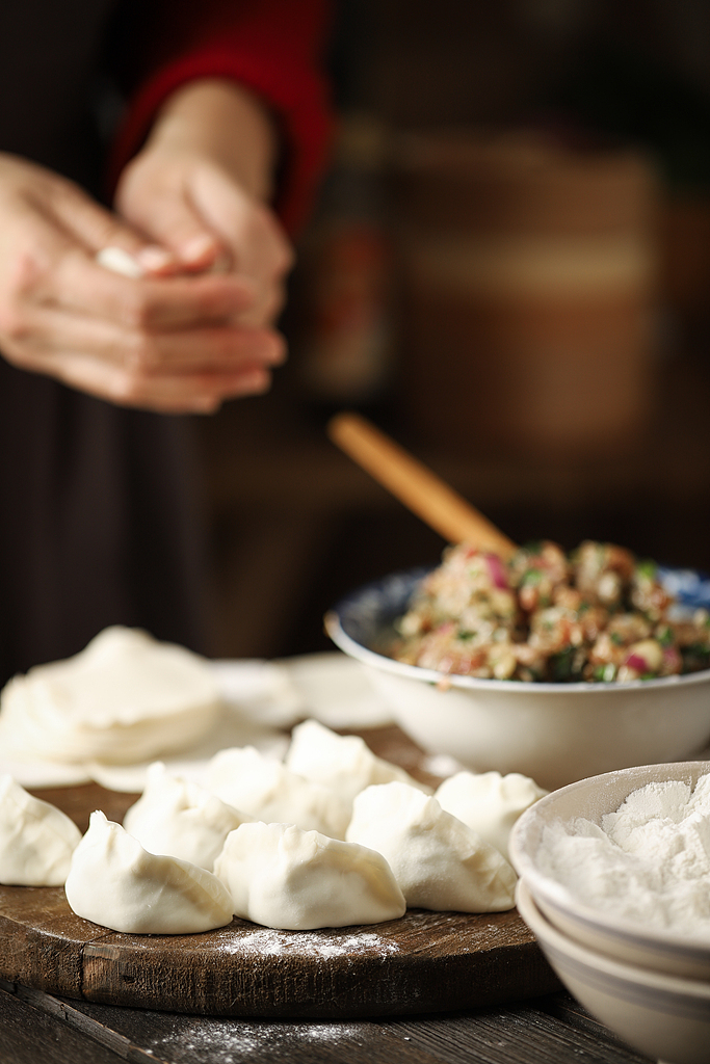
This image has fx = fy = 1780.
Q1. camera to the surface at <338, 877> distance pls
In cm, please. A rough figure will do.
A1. 63 centimeters

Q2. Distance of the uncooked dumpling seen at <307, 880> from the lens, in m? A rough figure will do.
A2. 0.63 meters

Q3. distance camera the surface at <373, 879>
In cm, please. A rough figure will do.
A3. 64 centimeters

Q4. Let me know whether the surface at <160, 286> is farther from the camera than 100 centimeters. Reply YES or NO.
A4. NO

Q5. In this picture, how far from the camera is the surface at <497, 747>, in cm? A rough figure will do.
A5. 73 centimeters

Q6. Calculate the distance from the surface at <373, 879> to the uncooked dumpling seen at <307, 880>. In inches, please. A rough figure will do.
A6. 1 inch

